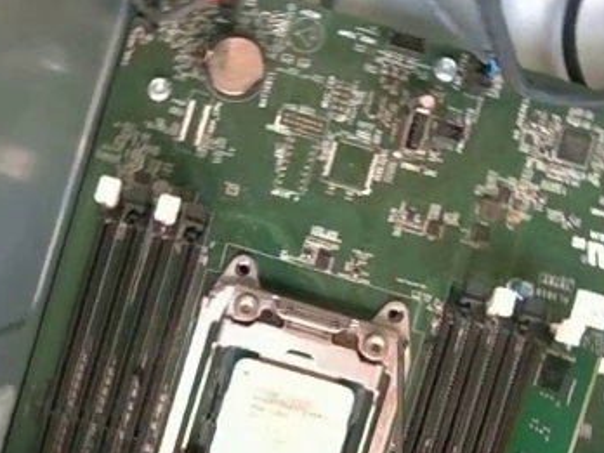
camera range to the cpu cover at pixel 301,332: 235 millimeters
point-to-point distance the cpu cover at pixel 301,332–the surface at 398,35: 107 millimeters
the surface at 483,210 depth value: 246 millimeters
the surface at 120,389 to the surface at 389,315 straight line: 97 millimeters
distance from the surface at 148,25 to the surface at 167,167: 50 millimeters
measured depth of the surface at 387,221: 245 millimeters
